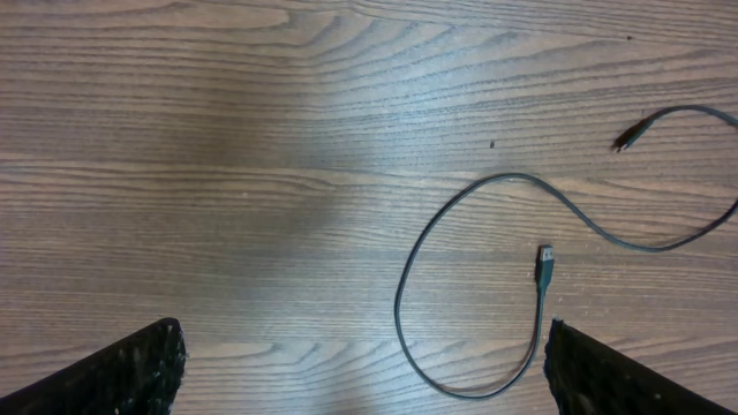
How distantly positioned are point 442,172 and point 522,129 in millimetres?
80

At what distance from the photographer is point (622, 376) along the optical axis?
0.223ft

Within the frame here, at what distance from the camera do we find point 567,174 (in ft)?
1.12

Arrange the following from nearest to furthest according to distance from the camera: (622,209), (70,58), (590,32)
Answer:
(70,58) < (590,32) < (622,209)

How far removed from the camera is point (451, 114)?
12.57 inches

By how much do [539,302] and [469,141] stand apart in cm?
17.5

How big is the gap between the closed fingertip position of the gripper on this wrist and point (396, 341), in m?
0.28

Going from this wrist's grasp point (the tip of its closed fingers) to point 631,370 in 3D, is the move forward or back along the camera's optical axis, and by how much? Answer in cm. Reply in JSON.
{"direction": "back", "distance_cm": 2.7}

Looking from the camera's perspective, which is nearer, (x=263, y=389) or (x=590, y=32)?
(x=590, y=32)

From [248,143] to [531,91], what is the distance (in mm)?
244

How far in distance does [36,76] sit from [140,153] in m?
0.09

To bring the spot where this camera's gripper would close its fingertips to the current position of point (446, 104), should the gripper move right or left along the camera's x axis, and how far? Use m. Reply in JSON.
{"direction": "right", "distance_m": 0.066}

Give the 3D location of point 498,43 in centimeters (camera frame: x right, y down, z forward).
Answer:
(10.7, -13.7, 31.0)

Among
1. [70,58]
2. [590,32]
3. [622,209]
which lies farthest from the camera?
[622,209]

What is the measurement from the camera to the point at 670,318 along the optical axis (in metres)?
0.39

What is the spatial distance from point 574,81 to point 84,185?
0.42 meters

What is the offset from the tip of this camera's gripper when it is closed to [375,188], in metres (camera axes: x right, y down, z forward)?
(0.005, -0.051, 0.231)

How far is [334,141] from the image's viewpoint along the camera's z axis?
314mm

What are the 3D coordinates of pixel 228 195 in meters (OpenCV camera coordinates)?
(-0.119, -0.011, 0.315)

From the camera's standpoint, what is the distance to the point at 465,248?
0.35 meters

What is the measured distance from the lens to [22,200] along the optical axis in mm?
299

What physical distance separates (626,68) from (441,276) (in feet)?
0.81

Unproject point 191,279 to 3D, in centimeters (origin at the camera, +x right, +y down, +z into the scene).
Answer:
(-15.6, 6.2, 32.7)

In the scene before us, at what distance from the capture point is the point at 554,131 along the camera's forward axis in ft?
1.09

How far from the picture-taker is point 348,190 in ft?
1.06

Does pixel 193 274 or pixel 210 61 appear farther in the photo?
pixel 193 274

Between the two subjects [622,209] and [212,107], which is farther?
[622,209]
